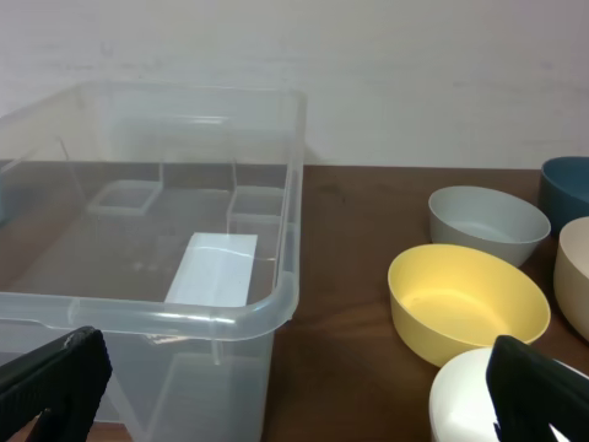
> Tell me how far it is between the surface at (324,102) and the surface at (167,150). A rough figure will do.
~9 inches
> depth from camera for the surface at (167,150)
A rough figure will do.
21 inches, roughly.
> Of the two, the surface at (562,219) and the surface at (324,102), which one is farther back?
the surface at (324,102)
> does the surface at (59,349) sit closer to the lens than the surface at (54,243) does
Yep.
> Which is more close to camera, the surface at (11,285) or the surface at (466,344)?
The surface at (466,344) is closer to the camera.
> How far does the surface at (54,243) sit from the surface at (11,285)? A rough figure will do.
Just about 3 inches.
